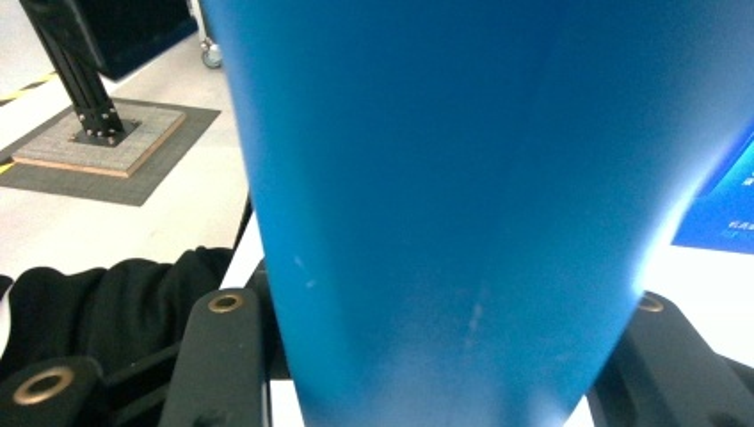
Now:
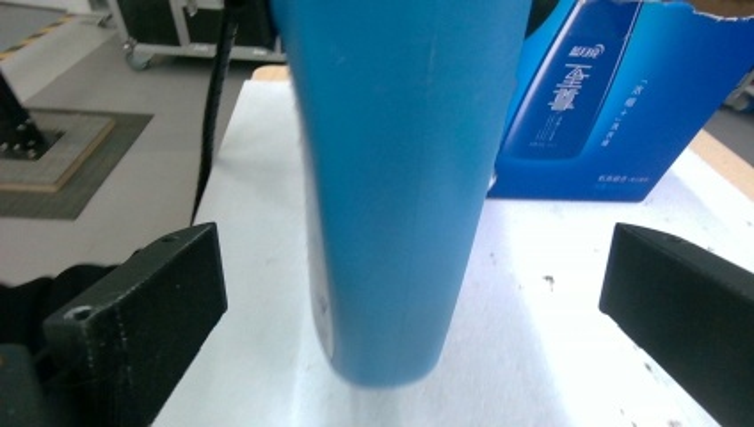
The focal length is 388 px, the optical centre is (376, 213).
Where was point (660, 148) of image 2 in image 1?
out of view
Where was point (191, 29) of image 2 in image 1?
hidden
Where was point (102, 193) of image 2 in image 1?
[167, 182]
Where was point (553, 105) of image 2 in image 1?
hidden
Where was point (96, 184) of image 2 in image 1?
[163, 173]
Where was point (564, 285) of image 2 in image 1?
hidden
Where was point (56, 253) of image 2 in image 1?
[121, 236]
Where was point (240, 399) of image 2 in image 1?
out of view
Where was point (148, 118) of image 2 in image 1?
[216, 114]
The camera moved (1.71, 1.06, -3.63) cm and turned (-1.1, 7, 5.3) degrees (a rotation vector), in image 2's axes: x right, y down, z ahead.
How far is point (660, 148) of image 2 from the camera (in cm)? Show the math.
Same point in image 1: out of view, so can't triangulate
Depth ≈ 30.6 cm
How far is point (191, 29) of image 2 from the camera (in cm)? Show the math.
Same point in image 1: hidden, so can't triangulate
Depth ≈ 213.7 cm
